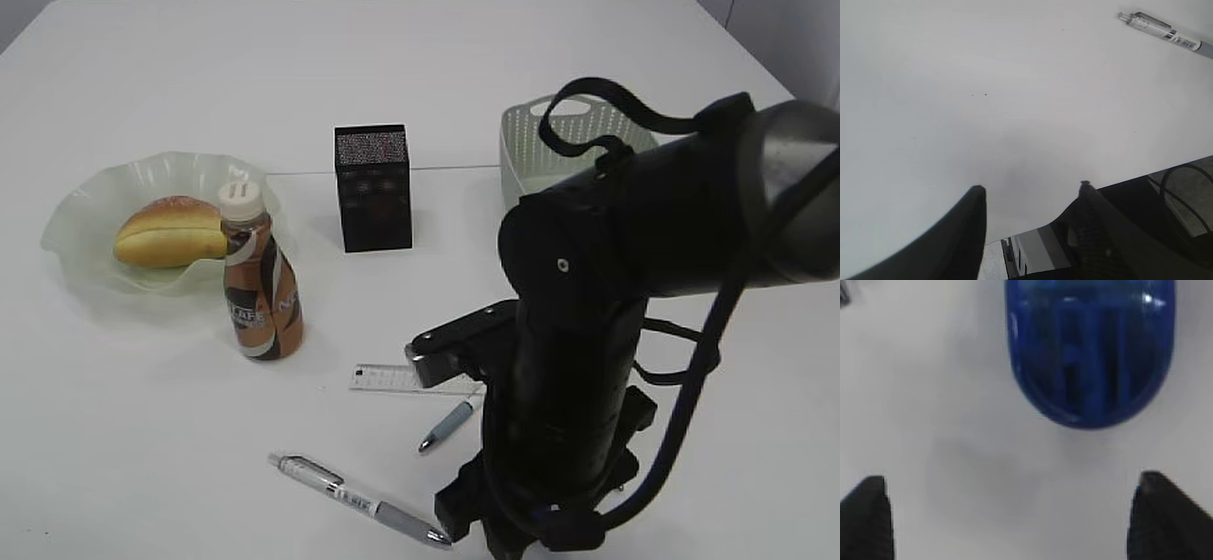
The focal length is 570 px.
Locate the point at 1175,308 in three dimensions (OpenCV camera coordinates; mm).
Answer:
(33, -25, 125)

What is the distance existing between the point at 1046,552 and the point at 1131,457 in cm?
4.1

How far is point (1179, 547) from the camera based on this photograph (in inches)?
3.70

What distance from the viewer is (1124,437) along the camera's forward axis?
155mm

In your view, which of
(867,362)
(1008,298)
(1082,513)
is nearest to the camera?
(1008,298)

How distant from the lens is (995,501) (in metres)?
0.168

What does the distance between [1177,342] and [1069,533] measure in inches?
2.59

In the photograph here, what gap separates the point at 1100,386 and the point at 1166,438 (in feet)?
0.113

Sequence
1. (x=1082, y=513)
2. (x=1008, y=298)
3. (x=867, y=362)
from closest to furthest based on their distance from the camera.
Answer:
(x=1008, y=298), (x=867, y=362), (x=1082, y=513)

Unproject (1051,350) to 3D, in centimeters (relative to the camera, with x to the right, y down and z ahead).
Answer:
(0.5, -1.5, 12.6)

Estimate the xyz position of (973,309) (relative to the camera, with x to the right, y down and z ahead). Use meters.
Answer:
(-0.013, -0.027, 0.140)

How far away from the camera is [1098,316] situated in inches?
4.84

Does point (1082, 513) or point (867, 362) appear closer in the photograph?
point (867, 362)

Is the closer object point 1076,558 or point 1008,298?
point 1008,298

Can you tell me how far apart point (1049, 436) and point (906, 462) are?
42mm

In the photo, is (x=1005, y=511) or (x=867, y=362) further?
(x=1005, y=511)

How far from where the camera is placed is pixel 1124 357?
0.127m

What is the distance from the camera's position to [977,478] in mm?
164

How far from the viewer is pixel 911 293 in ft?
0.454

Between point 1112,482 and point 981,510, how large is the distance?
0.039 meters

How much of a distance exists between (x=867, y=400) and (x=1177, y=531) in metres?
0.092

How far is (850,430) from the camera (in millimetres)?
159

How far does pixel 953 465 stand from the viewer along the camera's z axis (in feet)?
0.534
